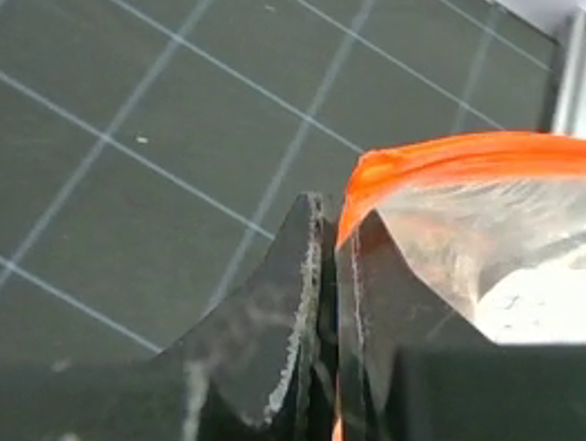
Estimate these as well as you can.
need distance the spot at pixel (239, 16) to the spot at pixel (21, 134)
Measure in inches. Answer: Around 7.7 in.
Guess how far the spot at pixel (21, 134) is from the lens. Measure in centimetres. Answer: Around 53.3 cm.
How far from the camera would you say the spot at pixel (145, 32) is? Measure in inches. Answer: Around 23.9 in.
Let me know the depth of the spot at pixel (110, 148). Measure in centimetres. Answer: Around 55.3 cm.
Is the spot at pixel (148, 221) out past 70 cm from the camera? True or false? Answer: False.
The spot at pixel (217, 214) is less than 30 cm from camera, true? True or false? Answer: False.
